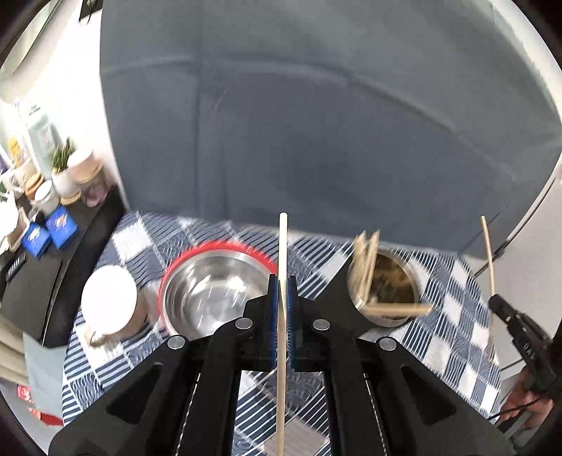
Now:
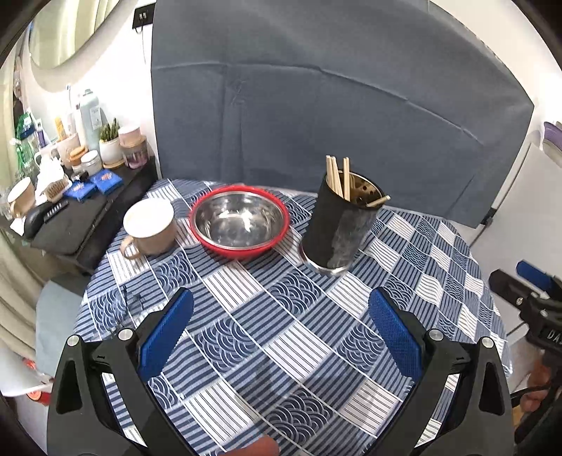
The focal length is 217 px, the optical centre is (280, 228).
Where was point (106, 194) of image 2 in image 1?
[61, 249]
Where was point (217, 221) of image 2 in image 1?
[194, 295]
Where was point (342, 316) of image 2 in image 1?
hidden
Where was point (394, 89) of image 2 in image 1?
[444, 116]
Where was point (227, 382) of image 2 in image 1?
out of view
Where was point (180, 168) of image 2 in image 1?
[149, 200]
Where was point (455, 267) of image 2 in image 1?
[464, 320]
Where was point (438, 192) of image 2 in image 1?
[460, 232]
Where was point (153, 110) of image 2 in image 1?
[109, 128]
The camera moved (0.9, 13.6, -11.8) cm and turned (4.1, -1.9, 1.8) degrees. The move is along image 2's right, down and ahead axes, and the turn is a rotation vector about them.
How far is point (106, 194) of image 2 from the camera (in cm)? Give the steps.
Match in image 1: (61, 249)
Lens distortion: too large to triangulate
Depth by eye ≈ 34.9 cm
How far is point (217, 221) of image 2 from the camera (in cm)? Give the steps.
Match in image 1: (194, 295)
Lens distortion: too large to triangulate
Depth by eye ≈ 40.7 cm
